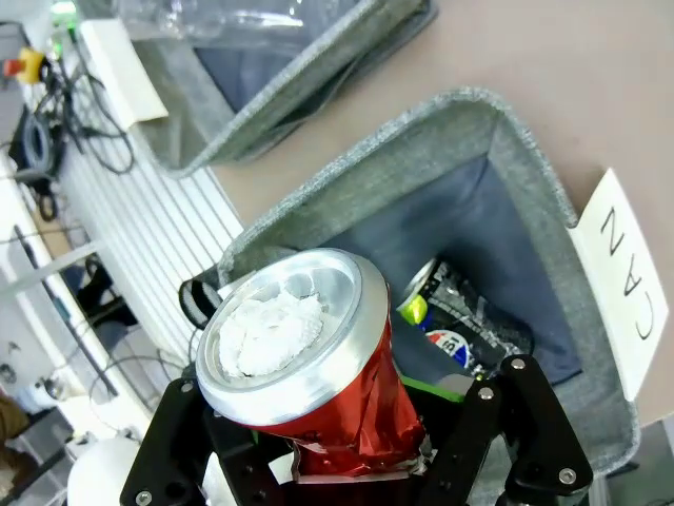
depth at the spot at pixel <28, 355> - 71.9 centimeters
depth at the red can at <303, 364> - 8.1 centimeters
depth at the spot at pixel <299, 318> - 9.5 centimeters
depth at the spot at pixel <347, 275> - 9.9 centimeters
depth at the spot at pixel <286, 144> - 31.8 centimeters
